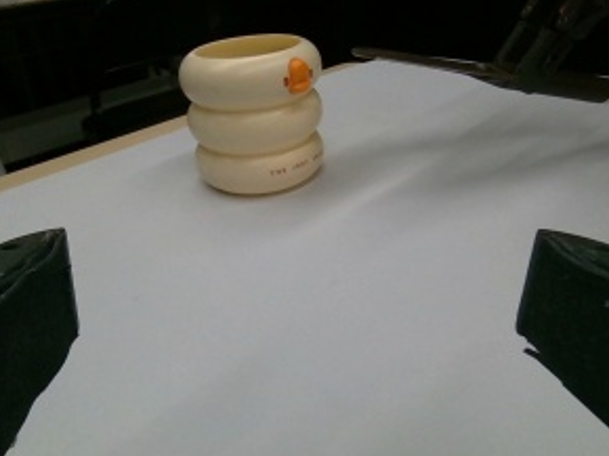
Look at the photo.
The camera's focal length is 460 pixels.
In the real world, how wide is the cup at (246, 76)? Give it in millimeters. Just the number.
95

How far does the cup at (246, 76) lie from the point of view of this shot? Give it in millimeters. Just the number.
295

